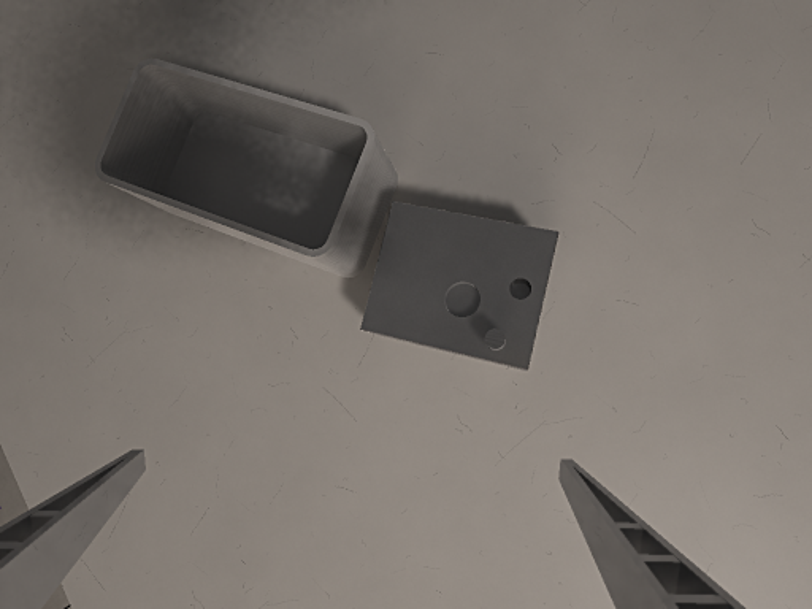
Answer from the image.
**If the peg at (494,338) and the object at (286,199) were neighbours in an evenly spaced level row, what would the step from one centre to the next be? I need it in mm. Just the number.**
178

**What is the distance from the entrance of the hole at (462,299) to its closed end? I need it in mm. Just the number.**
6

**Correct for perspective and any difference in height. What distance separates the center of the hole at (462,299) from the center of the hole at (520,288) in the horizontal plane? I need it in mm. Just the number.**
30

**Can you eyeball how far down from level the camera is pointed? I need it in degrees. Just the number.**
77

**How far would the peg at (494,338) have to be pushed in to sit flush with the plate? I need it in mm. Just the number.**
16

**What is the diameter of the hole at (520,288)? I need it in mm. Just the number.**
11

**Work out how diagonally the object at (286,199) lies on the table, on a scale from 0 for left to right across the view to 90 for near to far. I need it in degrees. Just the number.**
21

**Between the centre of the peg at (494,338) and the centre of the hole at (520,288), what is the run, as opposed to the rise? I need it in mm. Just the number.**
29

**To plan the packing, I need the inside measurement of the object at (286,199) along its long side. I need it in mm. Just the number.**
148

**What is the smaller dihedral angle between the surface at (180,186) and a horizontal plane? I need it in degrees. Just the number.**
0

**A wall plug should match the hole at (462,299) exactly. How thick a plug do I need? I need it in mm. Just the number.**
18

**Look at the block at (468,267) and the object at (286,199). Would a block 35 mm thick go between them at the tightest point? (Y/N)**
N

